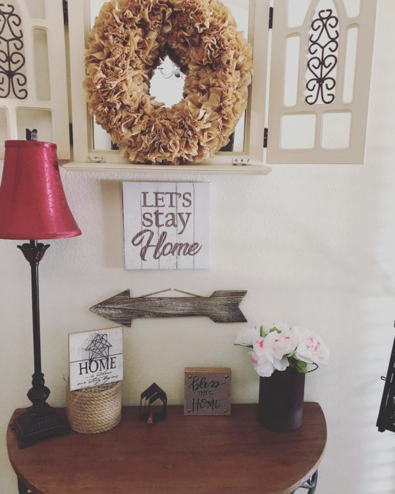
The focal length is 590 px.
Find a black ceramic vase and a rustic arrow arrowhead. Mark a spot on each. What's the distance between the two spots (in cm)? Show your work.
Black ceramic vase: pixel (282, 400), depth ≈ 160.1 cm
Rustic arrow arrowhead: pixel (172, 307), depth ≈ 173.5 cm
Offset across the image ≈ 38.9 cm
Depth offset = 173.5 - 160.1 = 13.4 cm
Straight-line distance = √(offset across the image² + depth offset²) = √(38.9² + 13.4²) = 41.1 cm
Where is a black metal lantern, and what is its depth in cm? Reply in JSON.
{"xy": [151, 402], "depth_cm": 171.0}
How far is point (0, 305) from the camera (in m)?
1.700
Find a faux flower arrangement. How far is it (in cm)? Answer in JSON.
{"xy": [283, 348], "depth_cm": 156.8}
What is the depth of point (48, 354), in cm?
173.9
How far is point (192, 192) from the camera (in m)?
1.671
